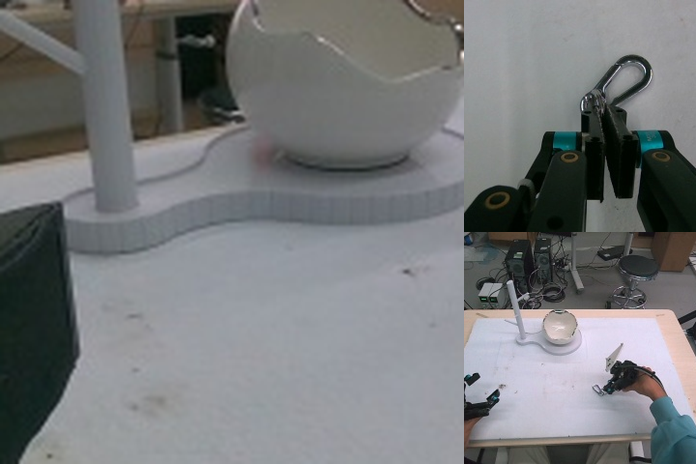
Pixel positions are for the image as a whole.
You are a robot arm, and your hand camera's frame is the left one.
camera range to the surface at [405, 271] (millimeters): 292
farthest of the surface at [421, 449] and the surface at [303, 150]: surface at [303, 150]
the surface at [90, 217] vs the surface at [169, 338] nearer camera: surface at [169, 338]
